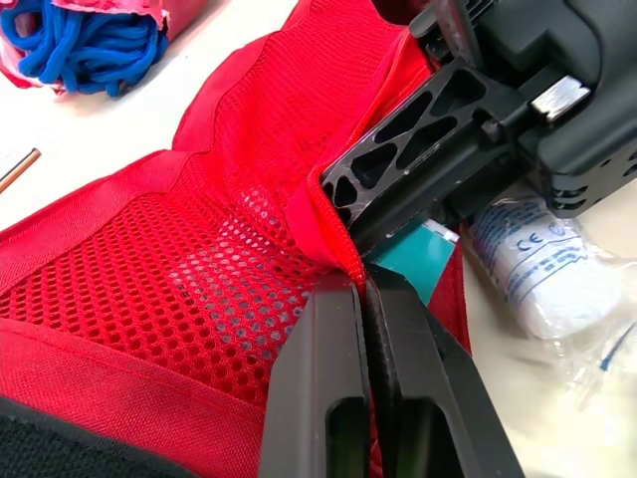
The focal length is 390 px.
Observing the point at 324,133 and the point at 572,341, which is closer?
the point at 572,341

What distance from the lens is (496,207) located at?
126 mm

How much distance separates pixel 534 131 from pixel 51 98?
18.85 inches

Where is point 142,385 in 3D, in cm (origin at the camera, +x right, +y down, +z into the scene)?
(-4.4, 3.6, 9.7)

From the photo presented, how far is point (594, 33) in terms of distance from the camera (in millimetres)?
80

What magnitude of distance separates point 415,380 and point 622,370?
0.078 meters

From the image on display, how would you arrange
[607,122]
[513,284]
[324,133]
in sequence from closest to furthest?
1. [607,122]
2. [513,284]
3. [324,133]

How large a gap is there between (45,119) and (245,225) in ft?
1.114

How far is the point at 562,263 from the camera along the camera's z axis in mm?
106

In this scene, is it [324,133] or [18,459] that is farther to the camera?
[324,133]

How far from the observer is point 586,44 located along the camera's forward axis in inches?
3.20

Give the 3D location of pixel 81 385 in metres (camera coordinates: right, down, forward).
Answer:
(-0.060, 0.036, 0.097)

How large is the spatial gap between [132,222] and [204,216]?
0.031 meters

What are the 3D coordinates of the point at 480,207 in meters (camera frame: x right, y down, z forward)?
(0.046, -0.010, 0.113)

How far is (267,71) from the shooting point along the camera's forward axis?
0.221 metres

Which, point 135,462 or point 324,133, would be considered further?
point 324,133

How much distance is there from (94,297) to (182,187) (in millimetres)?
75

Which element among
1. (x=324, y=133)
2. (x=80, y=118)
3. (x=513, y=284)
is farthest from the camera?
(x=80, y=118)

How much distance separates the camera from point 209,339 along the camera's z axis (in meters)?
0.107

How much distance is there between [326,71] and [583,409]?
18.2cm

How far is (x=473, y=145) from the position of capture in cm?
9.7

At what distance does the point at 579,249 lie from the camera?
107 millimetres

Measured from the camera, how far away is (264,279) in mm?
123
